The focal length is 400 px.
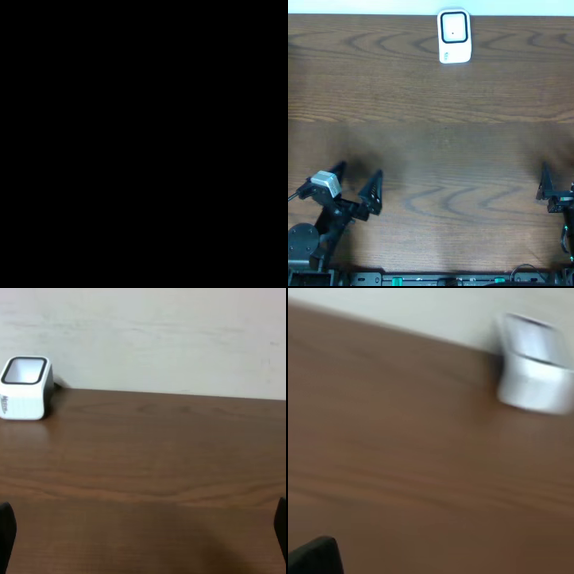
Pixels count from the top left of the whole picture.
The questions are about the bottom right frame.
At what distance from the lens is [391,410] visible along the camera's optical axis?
0.429m

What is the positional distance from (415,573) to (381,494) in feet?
0.244

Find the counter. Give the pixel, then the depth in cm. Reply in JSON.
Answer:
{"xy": [380, 503], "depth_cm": 32.8}

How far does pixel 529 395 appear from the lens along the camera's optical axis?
50.1 cm

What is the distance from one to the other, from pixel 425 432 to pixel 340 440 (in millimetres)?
83

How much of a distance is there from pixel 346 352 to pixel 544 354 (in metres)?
0.248

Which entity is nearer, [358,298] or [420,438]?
[420,438]

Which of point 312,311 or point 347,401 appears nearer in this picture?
point 347,401

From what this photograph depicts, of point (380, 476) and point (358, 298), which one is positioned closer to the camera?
point (380, 476)

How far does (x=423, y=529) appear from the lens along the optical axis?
0.317 metres

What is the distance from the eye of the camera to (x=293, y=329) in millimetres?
497

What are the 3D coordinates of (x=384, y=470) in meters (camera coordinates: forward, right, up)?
(0.359, -0.037, -0.034)

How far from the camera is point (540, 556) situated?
324 millimetres

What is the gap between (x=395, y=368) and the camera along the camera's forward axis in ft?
1.639

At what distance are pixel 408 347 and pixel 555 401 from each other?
8.36 inches

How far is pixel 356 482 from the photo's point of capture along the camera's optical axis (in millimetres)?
339

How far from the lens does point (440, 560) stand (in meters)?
0.298

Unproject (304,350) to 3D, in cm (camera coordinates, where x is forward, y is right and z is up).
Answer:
(47.0, -13.3, 8.8)
